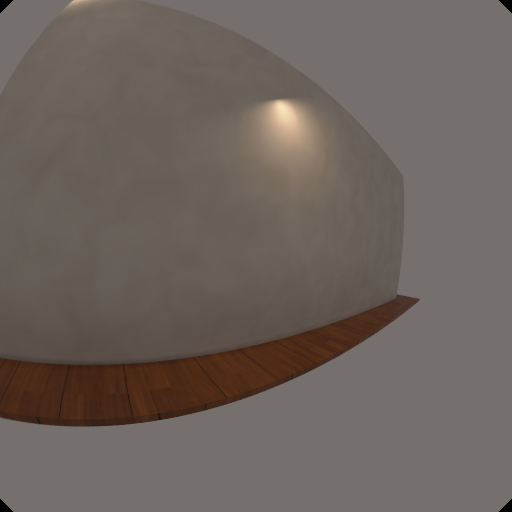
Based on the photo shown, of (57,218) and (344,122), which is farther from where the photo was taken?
(344,122)

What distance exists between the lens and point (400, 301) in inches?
138.97

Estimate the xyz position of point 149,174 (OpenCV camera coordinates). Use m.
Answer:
(-0.593, -0.453, 1.022)

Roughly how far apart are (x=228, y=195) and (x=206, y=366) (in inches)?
43.52

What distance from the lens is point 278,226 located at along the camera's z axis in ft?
5.283

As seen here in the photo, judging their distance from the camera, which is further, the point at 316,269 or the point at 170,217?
the point at 316,269

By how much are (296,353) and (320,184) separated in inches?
59.37

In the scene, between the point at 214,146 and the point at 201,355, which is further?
the point at 201,355

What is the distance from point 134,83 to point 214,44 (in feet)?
2.582

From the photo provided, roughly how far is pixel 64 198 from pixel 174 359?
1162 millimetres

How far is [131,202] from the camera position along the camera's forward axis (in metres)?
0.985

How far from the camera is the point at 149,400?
0.767 metres

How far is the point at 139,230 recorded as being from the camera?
1.030 m

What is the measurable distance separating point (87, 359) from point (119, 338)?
0.871ft

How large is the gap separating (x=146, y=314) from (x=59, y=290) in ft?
1.755

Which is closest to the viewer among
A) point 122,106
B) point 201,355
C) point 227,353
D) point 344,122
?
point 122,106

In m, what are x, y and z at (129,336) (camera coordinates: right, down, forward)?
(-0.736, 0.468, 1.025)

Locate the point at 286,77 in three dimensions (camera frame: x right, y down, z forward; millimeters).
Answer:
(293, -1715, 1524)

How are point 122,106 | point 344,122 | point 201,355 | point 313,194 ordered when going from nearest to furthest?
point 122,106 < point 201,355 < point 313,194 < point 344,122

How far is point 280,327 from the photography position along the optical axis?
1.736 meters

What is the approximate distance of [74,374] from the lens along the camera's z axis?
729 millimetres

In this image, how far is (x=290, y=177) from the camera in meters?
1.642

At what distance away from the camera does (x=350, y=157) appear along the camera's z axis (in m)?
2.210
